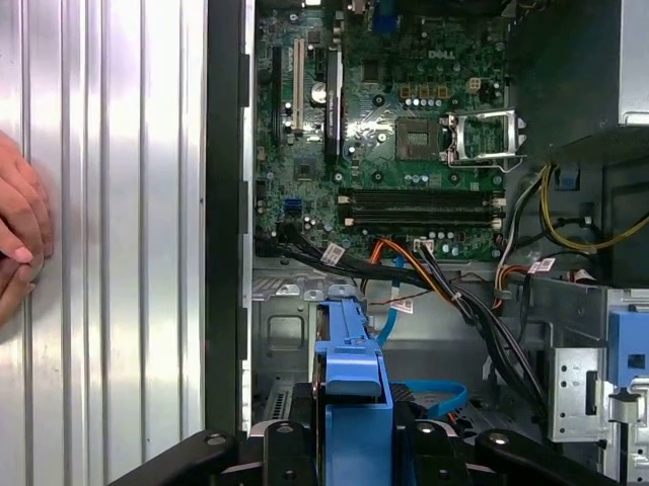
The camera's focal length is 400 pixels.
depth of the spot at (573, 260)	40 centimetres
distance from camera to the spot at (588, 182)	41 centimetres
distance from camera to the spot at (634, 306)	25 centimetres
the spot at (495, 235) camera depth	40 centimetres
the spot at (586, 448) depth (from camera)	27 centimetres
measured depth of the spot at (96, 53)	41 centimetres
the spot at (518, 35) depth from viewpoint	39 centimetres
